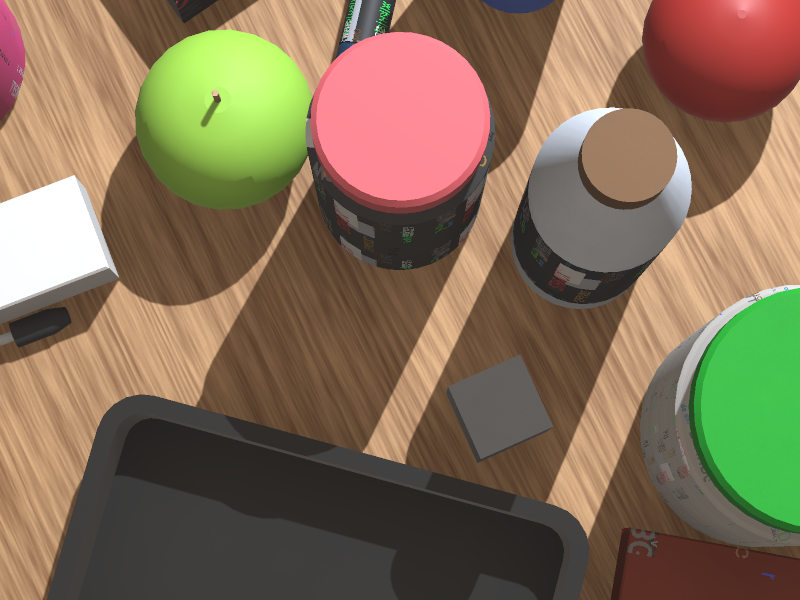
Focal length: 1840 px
the ball at (723, 55) distance to camera (centimetres): 68.3
the cube at (498, 408) vs the bottle at (599, 206) farther: cube
lens-to-plug at (36, 326) distance (centimetres): 72.0
point (666, 390) distance from lens (centimetres): 65.6
